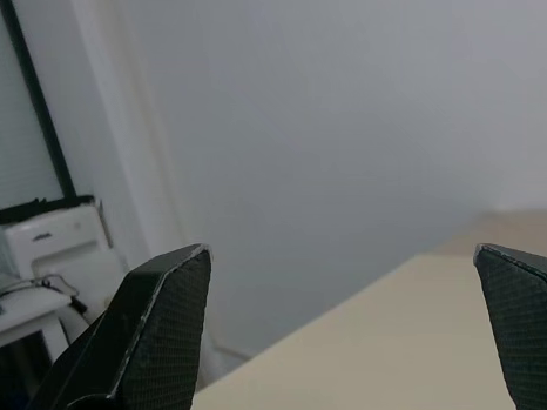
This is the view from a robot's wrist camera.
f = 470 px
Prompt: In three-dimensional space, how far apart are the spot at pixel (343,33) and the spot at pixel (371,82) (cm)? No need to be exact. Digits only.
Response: 10

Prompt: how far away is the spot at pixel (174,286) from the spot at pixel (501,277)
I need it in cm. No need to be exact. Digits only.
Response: 6

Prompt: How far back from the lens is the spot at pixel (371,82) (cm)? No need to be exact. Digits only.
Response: 83

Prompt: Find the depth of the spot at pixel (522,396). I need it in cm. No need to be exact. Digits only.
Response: 8

